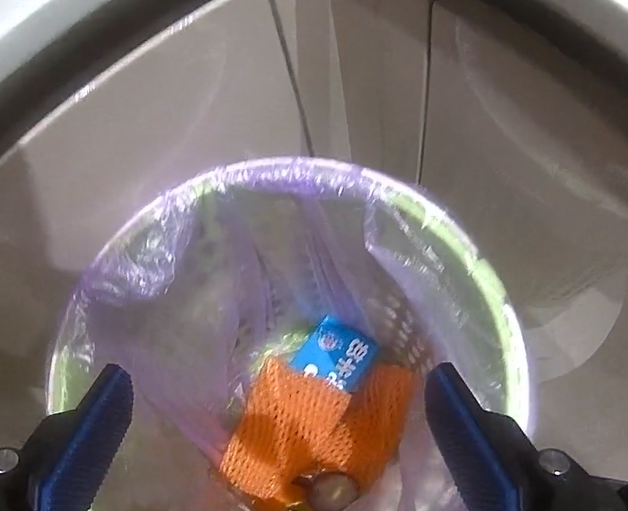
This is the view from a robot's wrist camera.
(1) Find the depth of the blue carton near (338, 353). Measure in m. A rough figure will do.
Solution: 0.44 m
(2) What depth would a depth sensor at the camera report for the thin purple bag near (148, 269) (m)? A rough figure will do.
Solution: 0.27 m
(3) Which of the bin near (513, 350) and the spot at (284, 200) is at the greater distance from the camera?
Solution: The spot at (284, 200)
(4) Now determine: the spot at (583, 121) or the spot at (526, 204), which is farther from the camera?
Solution: The spot at (526, 204)
(5) Is the spot at (307, 40) less than 0.47 m out from the lens?
Solution: Yes
(6) Between the spot at (354, 174) and the spot at (325, 247), what's closest to the camera?
Solution: The spot at (354, 174)
(7) how far away is the spot at (23, 281) from the camera in this shot
Measure in m. A rough figure will do.
Solution: 0.24 m
